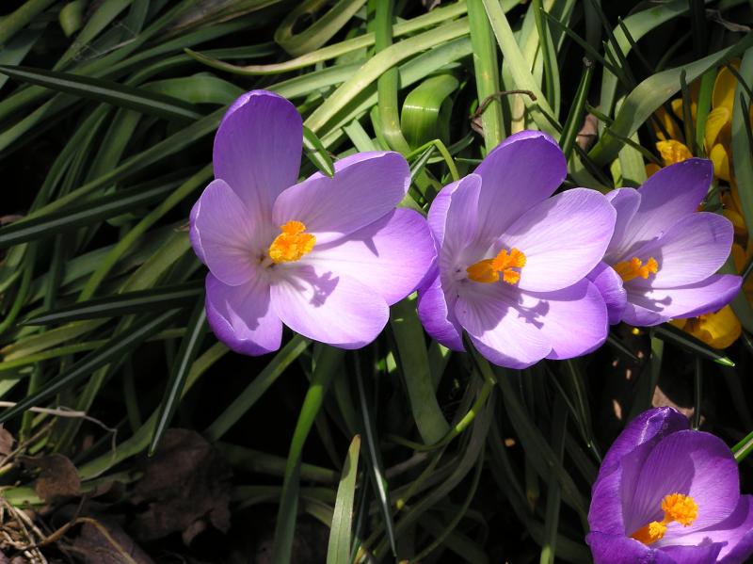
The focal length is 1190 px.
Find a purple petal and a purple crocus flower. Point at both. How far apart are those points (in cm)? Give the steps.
Purple petal: pixel (345, 195), depth: about 32.2 cm
Purple crocus flower: pixel (301, 235), depth: about 32.6 cm
Difference across the image: about 1.6 cm
Depth difference = 32.6 - 32.2 = 0.4 cm
Distance = sqrt(difference across the image^2 + depth difference^2) = sqrt(1.6^2 + 0.4^2) = 1.6 cm
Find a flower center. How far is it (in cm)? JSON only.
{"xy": [672, 513], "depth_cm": 33.7}
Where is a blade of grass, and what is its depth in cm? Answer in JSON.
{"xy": [180, 373], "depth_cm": 33.3}
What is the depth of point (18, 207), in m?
0.41
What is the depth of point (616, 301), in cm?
32.0
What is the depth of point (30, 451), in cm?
37.6
